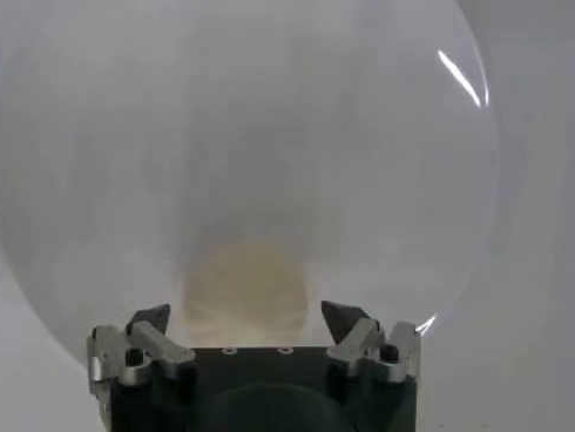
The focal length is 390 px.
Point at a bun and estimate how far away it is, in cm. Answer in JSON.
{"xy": [245, 294], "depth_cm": 25.9}
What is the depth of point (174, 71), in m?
0.230
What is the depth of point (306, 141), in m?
0.253
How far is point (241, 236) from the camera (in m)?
0.254
